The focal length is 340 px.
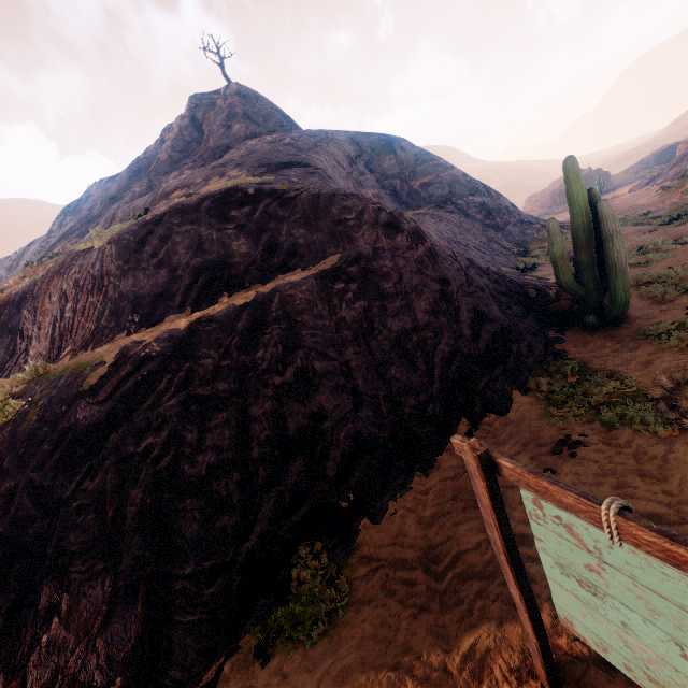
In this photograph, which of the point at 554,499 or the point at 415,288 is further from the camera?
the point at 415,288

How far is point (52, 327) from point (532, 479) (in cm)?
1137

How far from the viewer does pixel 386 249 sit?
7.86m

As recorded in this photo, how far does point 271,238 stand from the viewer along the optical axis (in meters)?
8.91

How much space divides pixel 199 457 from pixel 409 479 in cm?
321

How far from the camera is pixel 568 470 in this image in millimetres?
4629

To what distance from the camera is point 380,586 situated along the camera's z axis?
4.07 m

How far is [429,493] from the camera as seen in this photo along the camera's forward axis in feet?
16.8

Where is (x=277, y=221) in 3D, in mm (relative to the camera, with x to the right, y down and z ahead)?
(-1761, -3250, 9164)

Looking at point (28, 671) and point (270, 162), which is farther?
point (270, 162)

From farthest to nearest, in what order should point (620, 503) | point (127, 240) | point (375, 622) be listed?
point (127, 240) → point (375, 622) → point (620, 503)

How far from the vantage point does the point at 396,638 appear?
3445 millimetres

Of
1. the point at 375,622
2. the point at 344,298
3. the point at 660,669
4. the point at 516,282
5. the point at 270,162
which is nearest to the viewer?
the point at 660,669

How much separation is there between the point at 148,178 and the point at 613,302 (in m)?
30.0

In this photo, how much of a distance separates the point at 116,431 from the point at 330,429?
3205 millimetres

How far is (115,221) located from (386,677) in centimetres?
2176

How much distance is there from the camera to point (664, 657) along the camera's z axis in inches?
67.7

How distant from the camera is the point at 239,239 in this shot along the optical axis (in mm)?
8758

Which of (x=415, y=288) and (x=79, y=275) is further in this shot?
(x=79, y=275)

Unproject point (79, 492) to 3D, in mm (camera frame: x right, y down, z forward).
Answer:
(-3635, 2042, 4719)

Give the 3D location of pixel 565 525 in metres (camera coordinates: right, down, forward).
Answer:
(1.26, 1.03, 1.95)

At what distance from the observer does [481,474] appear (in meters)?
2.33

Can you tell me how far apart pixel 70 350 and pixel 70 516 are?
5.01 m
